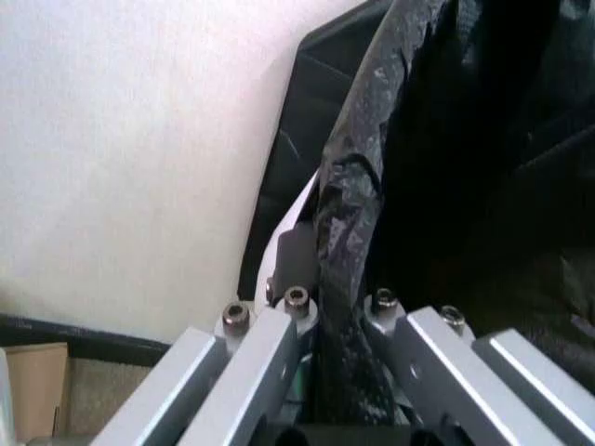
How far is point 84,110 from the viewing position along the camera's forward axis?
11.59 inches

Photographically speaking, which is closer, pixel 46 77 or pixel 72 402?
pixel 46 77

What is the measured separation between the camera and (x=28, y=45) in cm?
26.1

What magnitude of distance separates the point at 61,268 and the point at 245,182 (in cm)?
25.8

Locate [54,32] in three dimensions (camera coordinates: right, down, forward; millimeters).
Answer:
(-211, -126, 260)

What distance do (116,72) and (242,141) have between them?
0.421 feet

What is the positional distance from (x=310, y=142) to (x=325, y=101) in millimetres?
35

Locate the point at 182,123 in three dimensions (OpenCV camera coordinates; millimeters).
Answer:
(-120, -81, 316)

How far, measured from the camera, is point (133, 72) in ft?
0.930

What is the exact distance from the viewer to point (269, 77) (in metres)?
0.305

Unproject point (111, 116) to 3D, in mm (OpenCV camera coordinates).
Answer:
(-187, -82, 302)

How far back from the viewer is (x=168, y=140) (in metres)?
0.325

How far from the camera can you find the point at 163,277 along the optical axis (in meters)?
0.417

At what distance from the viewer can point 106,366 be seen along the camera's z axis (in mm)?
476

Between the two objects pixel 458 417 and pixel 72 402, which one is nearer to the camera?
pixel 458 417

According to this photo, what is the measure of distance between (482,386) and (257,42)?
28.5cm

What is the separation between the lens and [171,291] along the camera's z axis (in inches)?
16.96

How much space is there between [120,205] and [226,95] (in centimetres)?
16.7

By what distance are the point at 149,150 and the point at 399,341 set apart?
320mm

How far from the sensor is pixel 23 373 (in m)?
0.382

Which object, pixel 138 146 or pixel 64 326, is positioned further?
pixel 64 326

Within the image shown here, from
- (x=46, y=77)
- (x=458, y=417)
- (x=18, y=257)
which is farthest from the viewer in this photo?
(x=18, y=257)

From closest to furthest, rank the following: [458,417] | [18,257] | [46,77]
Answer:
[458,417] → [46,77] → [18,257]
